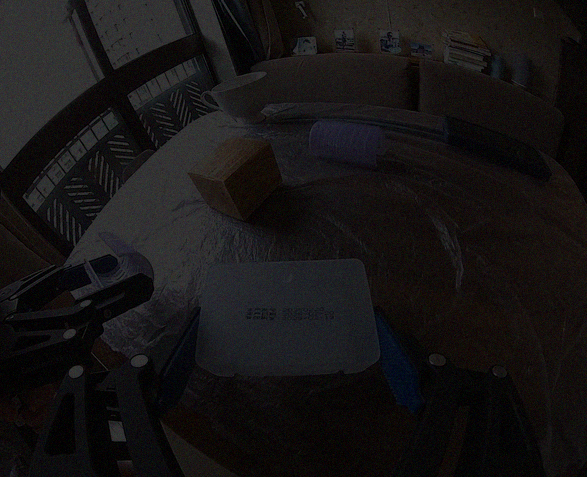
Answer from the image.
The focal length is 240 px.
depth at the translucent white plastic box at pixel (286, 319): 10 cm
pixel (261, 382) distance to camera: 12 cm
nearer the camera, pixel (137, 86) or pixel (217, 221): Pixel (217, 221)
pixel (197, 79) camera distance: 124 cm
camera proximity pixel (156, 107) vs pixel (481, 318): Pixel (481, 318)
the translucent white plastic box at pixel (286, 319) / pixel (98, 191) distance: 129 cm
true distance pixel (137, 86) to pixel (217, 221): 119 cm
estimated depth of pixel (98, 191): 91 cm
